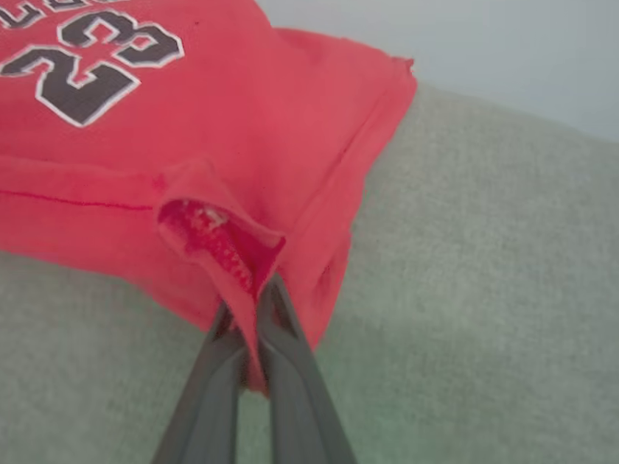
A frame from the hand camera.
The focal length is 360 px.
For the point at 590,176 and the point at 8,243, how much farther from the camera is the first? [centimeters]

8.9 cm

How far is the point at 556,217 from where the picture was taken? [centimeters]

20.7 cm

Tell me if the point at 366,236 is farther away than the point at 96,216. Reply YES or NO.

YES

